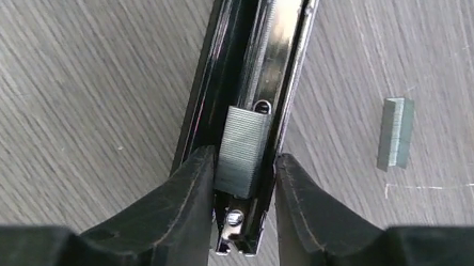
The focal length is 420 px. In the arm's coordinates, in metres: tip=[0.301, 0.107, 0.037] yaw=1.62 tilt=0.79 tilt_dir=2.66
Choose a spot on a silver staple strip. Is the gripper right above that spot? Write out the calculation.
Silver staple strip: pixel (241, 151)
Where the gripper would land: (243, 159)
Offset right in the image ~ -0.005 m
Offset up in the image ~ 0.005 m
Image right, in the arm's axes = (cos(yaw), sin(yaw)) = (cos(1.62), sin(1.62)) = (-0.049, 0.999)
Image up, in the arm's axes = (-sin(yaw), cos(yaw)) = (-0.999, -0.049)
Move = offset right * image right + offset up * image up = -0.005 * (-0.049, 0.999) + 0.005 * (-0.999, -0.049) = (-0.005, -0.005) m
Target = tip + move = (0.301, 0.107) + (-0.005, -0.005) = (0.296, 0.102) m
Length of the move = sqrt((-0.005)**2 + (-0.005)**2) = 0.007 m
Lined up (within 0.02 m)? 0.007 < 0.02, so yes
